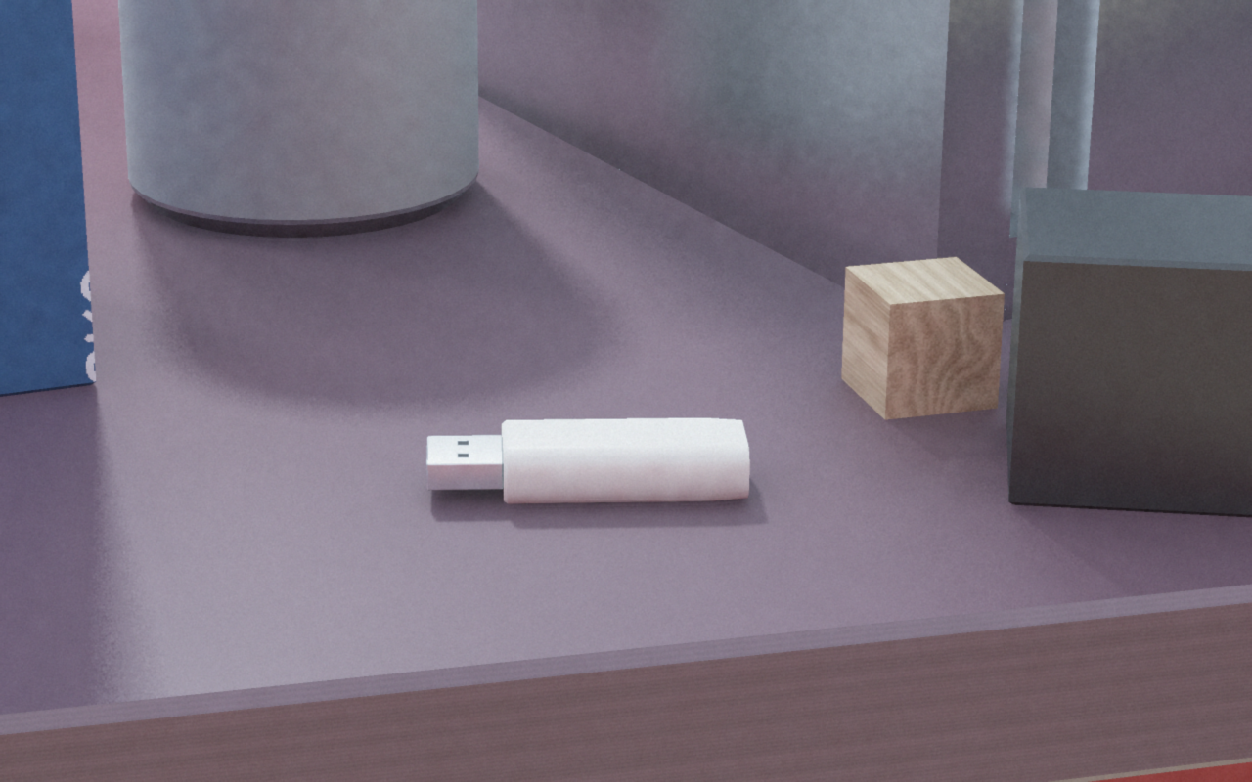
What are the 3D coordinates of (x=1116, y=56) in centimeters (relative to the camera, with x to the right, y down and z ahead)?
(8.8, -6.0, 50.0)

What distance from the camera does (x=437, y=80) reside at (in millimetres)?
567

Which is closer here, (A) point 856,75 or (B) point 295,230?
(A) point 856,75

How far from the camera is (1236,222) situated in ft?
1.450

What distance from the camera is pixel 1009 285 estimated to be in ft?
1.709

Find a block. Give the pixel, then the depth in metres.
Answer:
(921, 337), 0.471 metres

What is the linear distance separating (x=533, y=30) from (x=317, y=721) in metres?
0.290

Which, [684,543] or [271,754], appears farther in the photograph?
[684,543]

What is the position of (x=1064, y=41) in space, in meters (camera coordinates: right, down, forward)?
(0.079, -0.063, 0.505)

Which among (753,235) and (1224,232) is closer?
(1224,232)

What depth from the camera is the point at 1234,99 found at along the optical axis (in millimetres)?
517

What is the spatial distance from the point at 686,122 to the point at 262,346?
12.1 centimetres

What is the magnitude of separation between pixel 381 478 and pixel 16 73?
92mm

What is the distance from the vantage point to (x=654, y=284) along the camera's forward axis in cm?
54.1

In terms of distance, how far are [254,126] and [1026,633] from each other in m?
0.218

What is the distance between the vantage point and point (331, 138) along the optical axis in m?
0.556

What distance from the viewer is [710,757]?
0.398m

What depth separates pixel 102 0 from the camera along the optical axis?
0.765 meters
